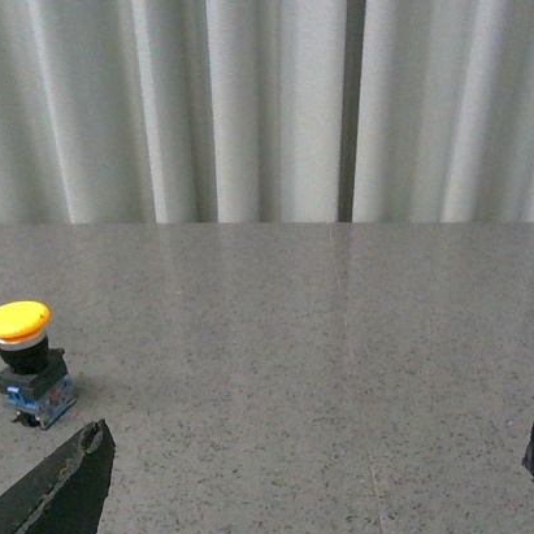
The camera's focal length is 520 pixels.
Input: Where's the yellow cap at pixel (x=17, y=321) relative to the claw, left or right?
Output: Left.
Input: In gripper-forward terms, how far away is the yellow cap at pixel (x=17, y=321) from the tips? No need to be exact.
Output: 19cm.
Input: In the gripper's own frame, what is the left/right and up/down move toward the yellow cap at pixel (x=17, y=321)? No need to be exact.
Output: Left 16cm and down 9cm.
